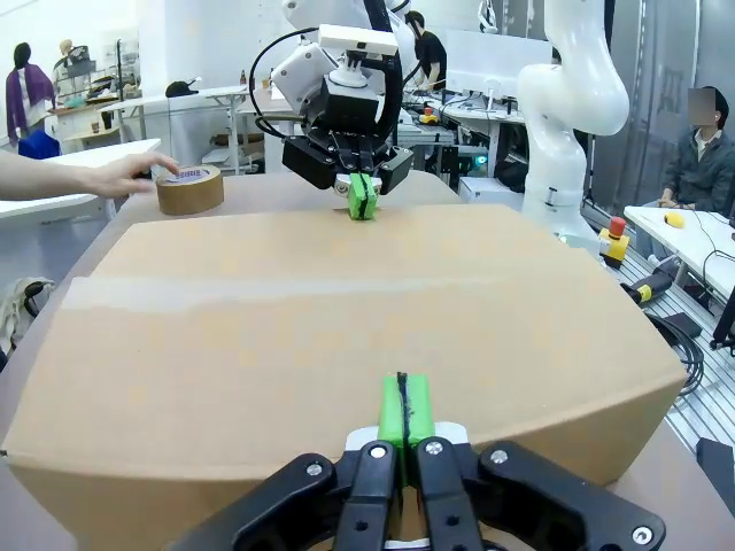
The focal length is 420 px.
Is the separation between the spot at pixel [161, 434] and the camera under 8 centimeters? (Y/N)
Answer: N
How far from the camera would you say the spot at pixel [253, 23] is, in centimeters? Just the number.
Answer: 340.3
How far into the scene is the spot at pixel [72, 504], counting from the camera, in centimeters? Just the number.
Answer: 14.1
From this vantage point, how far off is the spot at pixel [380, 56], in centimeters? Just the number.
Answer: 37.4
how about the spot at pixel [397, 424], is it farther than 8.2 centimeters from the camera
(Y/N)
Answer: Y
